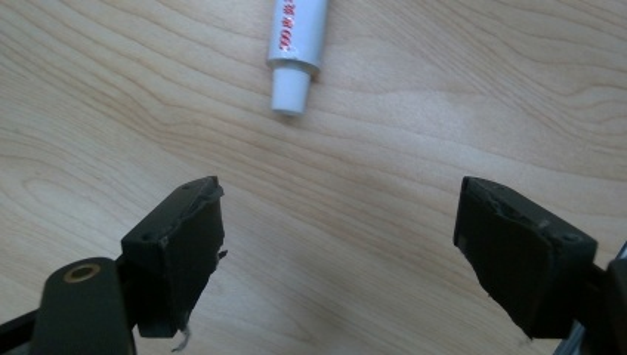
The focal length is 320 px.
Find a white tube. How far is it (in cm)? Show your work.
Position in the image: (296, 39)
Opposite edges: (270, 52), (320, 59)
Size in the image = sqrt((320 - 270)^2 + (59 - 52)^2) = 50 px
Physical size ≈ 1.9 cm
Depth = focal length * physical size / size in the image = 320 * 1.9 / 50 = 12.2 cm
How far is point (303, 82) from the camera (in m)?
0.124
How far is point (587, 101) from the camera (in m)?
0.137
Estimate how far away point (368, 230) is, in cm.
14.5
